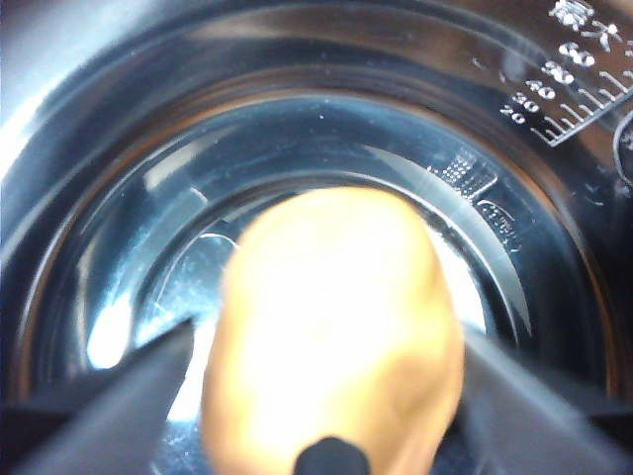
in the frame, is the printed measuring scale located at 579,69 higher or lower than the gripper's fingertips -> higher
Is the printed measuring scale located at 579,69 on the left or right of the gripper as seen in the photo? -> right
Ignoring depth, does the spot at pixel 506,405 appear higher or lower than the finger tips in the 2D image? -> lower
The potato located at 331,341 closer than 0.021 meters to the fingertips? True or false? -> false
